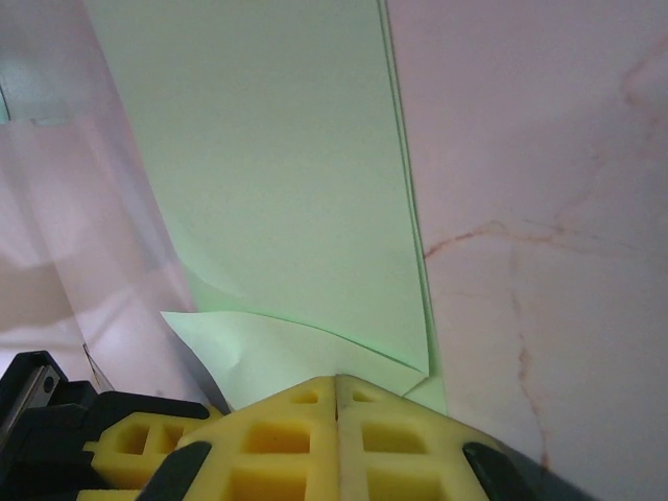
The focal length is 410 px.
The distance from the camera to the surface at <605, 404> is 49 mm.
Of the pair the surface at <468, 352> and the surface at <94, 61>, the one farther out is the surface at <94, 61>.
Along the camera's viewing axis, the surface at <86, 454> is 127 mm out.
Of the surface at <64, 318> and the surface at <309, 332>, the one sitting further away is the surface at <64, 318>.
The depth of the surface at <239, 451> is 63 mm.
The distance separating the surface at <468, 352> and the surface at <94, 61> is roughly 161 mm.
Measured in 3D, the distance from the surface at <86, 454> to the surface at <309, 332> is 91 mm.
